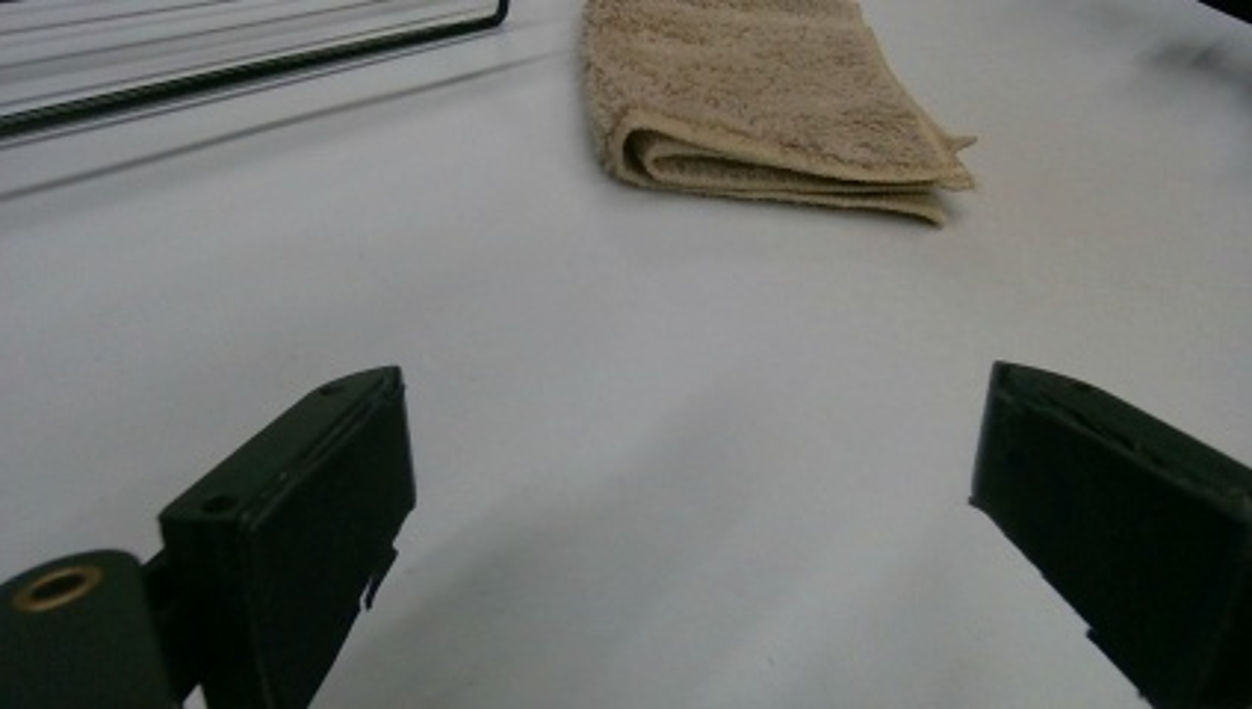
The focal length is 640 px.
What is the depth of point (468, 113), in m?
0.211
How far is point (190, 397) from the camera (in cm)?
13.2
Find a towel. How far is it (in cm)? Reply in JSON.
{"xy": [748, 104], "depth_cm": 21.4}
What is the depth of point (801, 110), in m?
0.215
